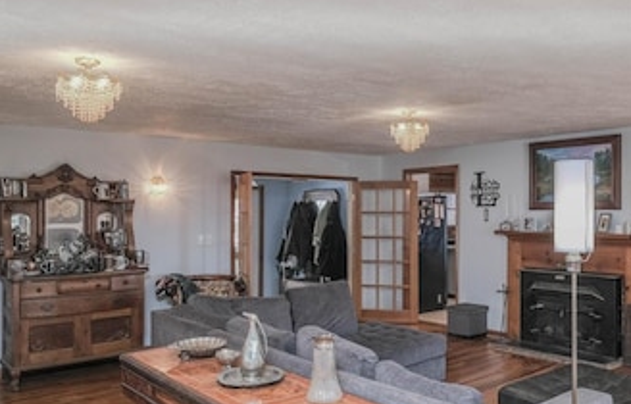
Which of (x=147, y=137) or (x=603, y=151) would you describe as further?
(x=147, y=137)

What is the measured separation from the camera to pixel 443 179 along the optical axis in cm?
772

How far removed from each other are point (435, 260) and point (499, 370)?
3.29 meters

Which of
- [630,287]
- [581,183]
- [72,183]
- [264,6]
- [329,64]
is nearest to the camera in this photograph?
[581,183]

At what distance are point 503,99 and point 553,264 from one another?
8.23 ft

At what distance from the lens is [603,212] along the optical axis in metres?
5.48

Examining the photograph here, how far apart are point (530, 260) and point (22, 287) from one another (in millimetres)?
4794

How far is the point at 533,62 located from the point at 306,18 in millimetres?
1308

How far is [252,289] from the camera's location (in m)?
7.12

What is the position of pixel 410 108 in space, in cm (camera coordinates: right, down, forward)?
(76, -73, 452)

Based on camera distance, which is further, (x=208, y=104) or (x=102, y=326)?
(x=102, y=326)

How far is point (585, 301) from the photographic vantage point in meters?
5.37

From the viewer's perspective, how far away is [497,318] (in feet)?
21.5

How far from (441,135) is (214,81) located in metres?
2.84

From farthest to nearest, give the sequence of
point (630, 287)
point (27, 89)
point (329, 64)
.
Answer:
point (630, 287) → point (27, 89) → point (329, 64)

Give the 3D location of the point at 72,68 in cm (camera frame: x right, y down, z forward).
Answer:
(-133, -75, 367)

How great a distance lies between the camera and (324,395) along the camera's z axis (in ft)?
7.38

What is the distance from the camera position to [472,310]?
6.52 metres

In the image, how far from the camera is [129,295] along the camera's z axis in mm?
5947

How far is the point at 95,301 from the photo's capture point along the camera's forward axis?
575 centimetres

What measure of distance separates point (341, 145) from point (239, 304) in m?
3.10

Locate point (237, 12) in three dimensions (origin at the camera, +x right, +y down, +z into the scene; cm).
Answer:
(-30, -78, 256)

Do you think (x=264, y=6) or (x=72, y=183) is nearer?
(x=264, y=6)
